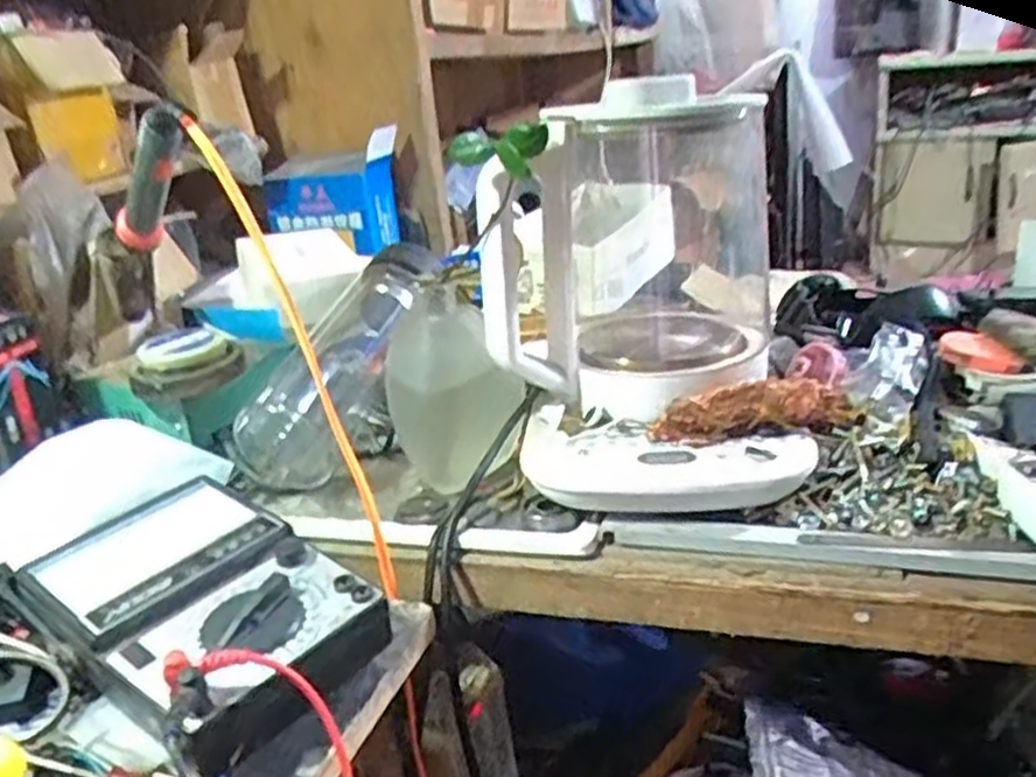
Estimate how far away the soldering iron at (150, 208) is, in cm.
50.0
